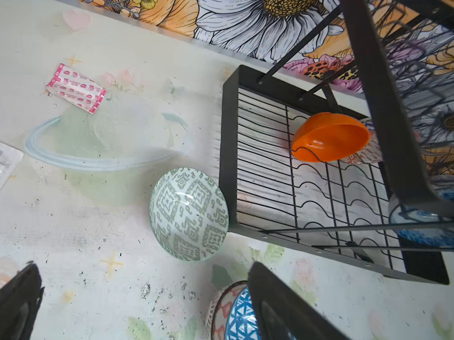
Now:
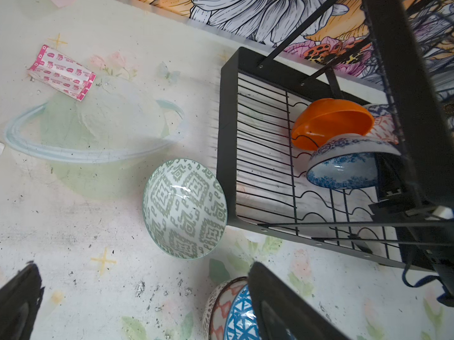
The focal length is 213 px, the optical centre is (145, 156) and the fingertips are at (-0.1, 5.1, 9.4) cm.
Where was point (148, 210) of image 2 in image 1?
[153, 215]
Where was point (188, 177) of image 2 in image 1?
[192, 185]
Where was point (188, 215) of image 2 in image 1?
[192, 221]
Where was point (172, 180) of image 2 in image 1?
[176, 188]
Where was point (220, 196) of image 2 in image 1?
[222, 203]
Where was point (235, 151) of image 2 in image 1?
[236, 161]
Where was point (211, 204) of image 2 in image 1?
[213, 211]
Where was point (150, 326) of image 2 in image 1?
[155, 328]
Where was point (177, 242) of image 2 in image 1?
[181, 246]
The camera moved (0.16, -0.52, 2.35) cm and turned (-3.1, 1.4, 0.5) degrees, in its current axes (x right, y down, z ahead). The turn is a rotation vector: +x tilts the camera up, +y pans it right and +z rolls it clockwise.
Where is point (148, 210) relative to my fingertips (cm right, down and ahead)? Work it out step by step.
Match in image 1: (153, 215)
Lens distortion: small
Corrected for the turn = (153, 215) rotated by (3.1, -1.4, -0.5) degrees = (148, 203)
Shift in y = 203 - 210 = -7 px, too small to triangulate
Depth by eye: about 29.7 cm
Right of the camera: about 0.3 cm
Down from the camera: about 7.1 cm
Offset = (right, down, depth) - fingertips = (0.3, 7.1, 29.7) - (-0.1, 5.1, 9.4) = (0.4, 2.0, 20.3) cm
Would the fingertips close on that exact spot? no
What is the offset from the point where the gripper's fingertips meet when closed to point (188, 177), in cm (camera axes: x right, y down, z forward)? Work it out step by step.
Match in image 1: (192, 185)
Lens distortion: small
Corrected for the turn = (192, 185) rotated by (3.1, -1.4, -0.5) degrees = (187, 173)
Shift in y = 173 - 177 = -4 px, too small to triangulate
Depth by eye: about 31.9 cm
Right of the camera: about 6.5 cm
Down from the camera: about 2.9 cm
Offset = (right, down, depth) - fingertips = (6.5, 2.9, 31.9) - (-0.1, 5.1, 9.4) = (6.6, -2.2, 22.5) cm
Would the fingertips close on that exact spot? no
